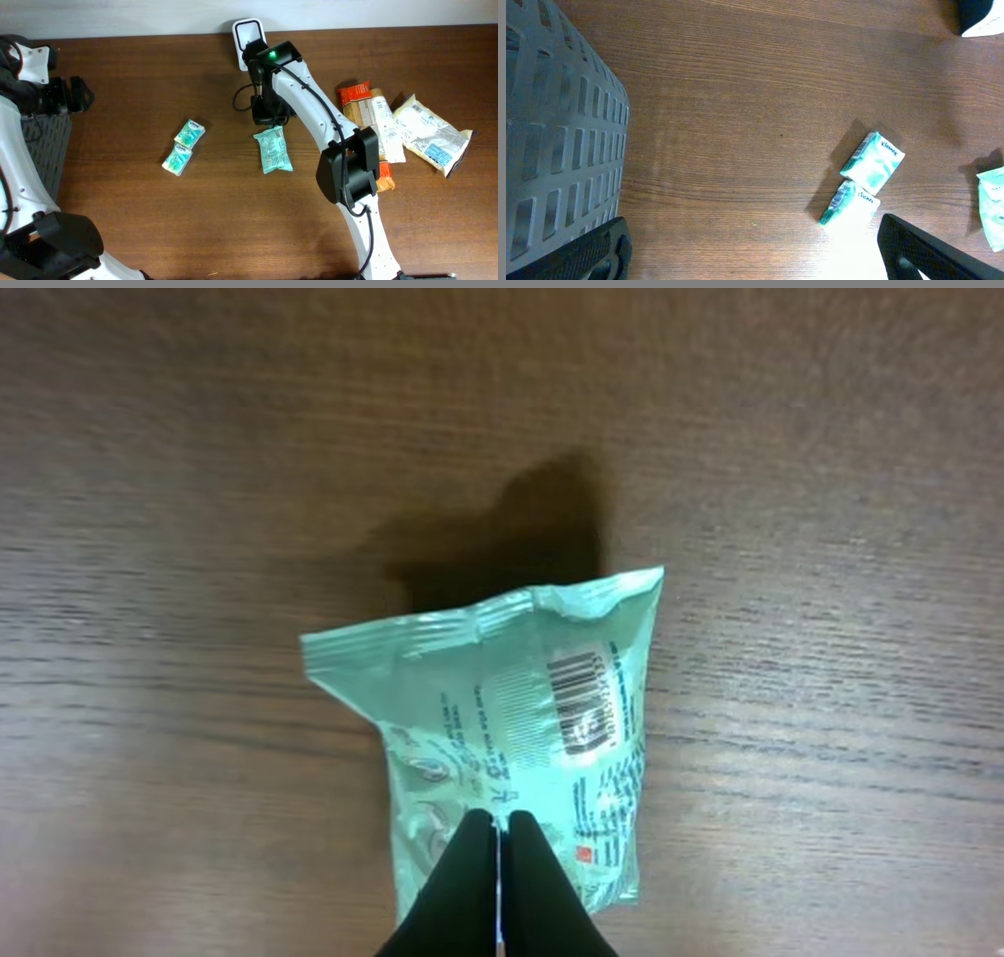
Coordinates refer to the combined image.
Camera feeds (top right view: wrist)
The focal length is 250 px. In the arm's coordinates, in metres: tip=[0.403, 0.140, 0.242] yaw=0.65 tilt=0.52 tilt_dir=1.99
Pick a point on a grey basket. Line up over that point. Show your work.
Grey basket: at (553, 147)
Where the gripper would land: (730, 173)
Error right in the picture ≈ -0.105 m
Error up in the picture ≈ 0.031 m
Picture right, in the arm's axes = (cos(yaw), sin(yaw)) = (cos(0.65), sin(0.65)) = (0.796, 0.605)
Picture up, in the arm's axes = (-sin(yaw), cos(yaw)) = (-0.605, 0.796)
Move = error right · picture right + error up · picture up = -0.105 · (0.796, 0.605) + 0.031 · (-0.605, 0.796) = (-0.102, -0.039) m
Target = tip + move = (0.403, 0.140) + (-0.102, -0.039) = (0.301, 0.101) m
Length of the move = √((-0.102)² + (-0.039)²) = 0.109 m
Lined up before moving (within 0.02 m)? 0.109 ≥ 0.02, so no
